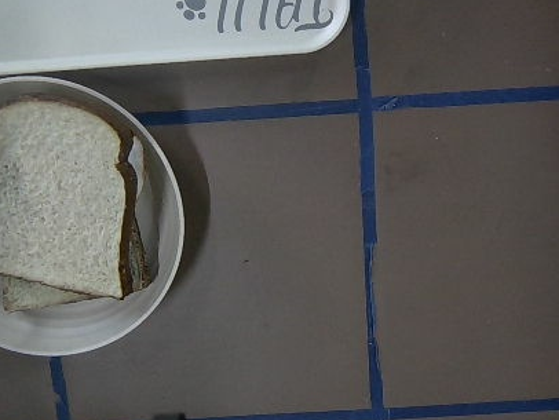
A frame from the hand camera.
Operator: I need to know: is the spot at (479, 372) over 1000 millimetres from the camera? Format: JSON
Robot: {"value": false}
Operator: Please give distance of the spot at (322, 249) from the spot at (117, 153). In mm, please. Format: JSON
Robot: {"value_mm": 160}
Operator: What distance is the spot at (405, 164) from the camera at, in mm? Format: JSON
Robot: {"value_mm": 454}
Operator: From this vantage point, how far off is the spot at (375, 194), in mm? Format: JSON
Robot: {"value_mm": 461}
